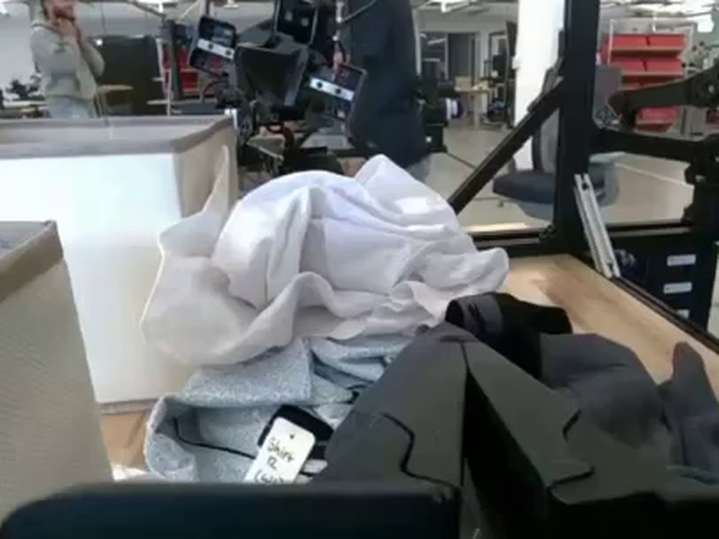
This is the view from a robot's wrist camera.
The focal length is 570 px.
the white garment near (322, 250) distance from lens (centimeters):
43.8
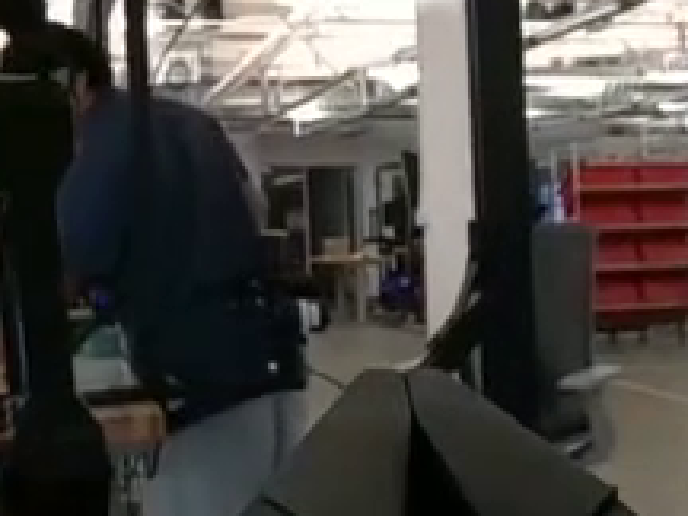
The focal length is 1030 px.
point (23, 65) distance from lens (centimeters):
75.3
